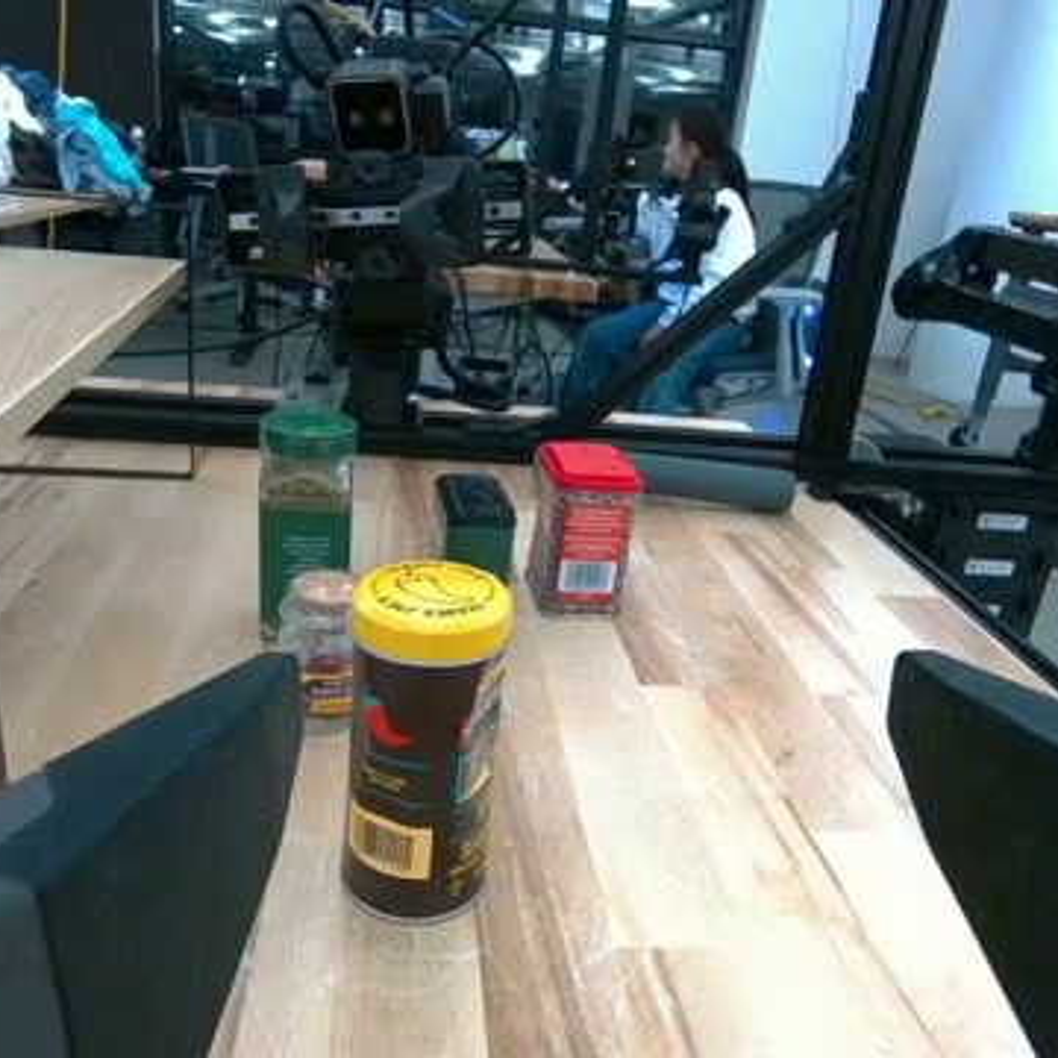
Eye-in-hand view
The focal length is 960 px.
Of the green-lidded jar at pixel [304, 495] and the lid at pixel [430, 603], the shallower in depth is the lid.
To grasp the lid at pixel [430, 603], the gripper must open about 4.6 centimeters.
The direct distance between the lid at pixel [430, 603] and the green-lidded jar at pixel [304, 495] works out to 17.9 centimeters.
